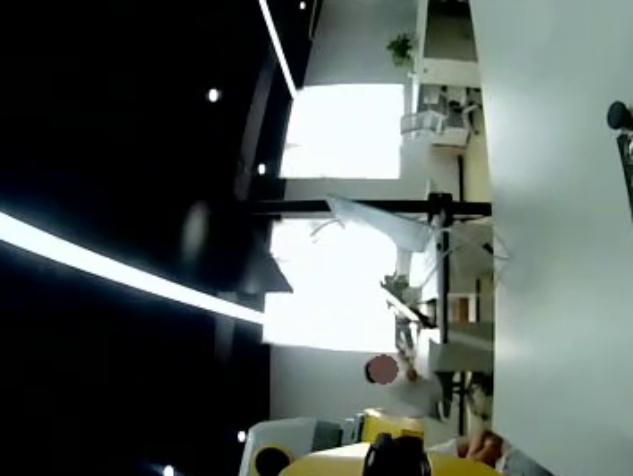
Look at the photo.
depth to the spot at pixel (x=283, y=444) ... 0.21m.
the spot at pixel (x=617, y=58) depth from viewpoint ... 0.23m.
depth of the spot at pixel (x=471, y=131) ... 4.12m.
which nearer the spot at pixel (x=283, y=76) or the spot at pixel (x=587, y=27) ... The spot at pixel (x=587, y=27).
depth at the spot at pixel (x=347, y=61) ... 4.91m.
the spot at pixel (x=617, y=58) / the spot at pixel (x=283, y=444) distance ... 0.41m.
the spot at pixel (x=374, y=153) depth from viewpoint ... 4.71m.
